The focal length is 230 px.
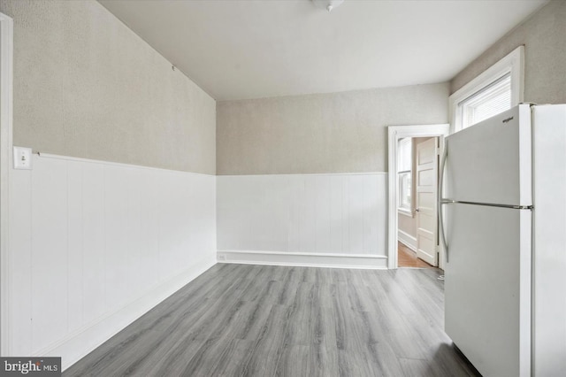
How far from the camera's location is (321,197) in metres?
3.59

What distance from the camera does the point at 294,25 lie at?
210 centimetres

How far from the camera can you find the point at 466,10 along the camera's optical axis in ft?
6.32

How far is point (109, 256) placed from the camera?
188 centimetres

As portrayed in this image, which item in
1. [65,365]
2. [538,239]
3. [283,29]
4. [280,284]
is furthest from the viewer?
[280,284]

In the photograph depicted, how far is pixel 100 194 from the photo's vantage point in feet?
5.95

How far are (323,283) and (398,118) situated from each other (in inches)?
102

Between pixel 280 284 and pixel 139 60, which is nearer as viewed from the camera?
pixel 139 60

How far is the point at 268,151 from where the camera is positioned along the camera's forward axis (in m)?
3.74

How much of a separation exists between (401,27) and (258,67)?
61.4 inches

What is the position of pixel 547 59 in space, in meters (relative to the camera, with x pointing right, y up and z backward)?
(2.13, 1.03, -1.86)

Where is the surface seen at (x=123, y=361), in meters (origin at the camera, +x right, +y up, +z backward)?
(-1.11, -1.20, -1.60)

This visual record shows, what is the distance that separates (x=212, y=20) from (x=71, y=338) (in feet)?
8.75

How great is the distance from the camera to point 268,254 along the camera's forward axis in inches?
145

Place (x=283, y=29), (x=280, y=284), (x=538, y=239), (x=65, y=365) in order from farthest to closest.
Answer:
(x=280, y=284)
(x=283, y=29)
(x=65, y=365)
(x=538, y=239)

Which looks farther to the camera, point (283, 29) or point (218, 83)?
point (218, 83)

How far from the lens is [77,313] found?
5.32ft

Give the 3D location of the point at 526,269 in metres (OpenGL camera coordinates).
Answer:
(1.19, -0.39, -1.13)

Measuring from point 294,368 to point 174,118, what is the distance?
2755mm

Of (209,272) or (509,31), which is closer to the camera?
(509,31)

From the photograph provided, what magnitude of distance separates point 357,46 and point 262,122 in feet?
5.86

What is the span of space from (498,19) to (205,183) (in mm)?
3702

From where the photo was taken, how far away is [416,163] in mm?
4215
